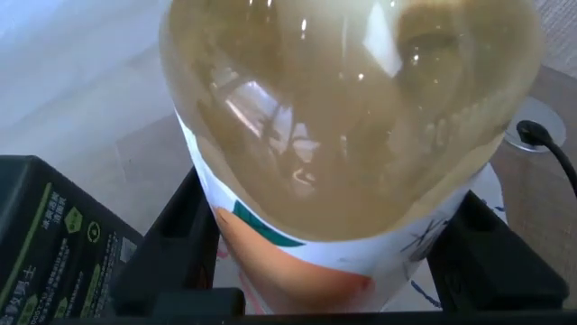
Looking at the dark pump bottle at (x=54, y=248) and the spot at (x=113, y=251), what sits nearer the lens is the dark pump bottle at (x=54, y=248).
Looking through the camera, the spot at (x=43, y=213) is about 9cm away.
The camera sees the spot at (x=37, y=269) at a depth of 9cm.
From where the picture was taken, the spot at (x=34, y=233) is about 9cm away.
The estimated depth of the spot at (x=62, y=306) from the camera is 10cm.
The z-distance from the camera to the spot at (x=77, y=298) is 10cm.
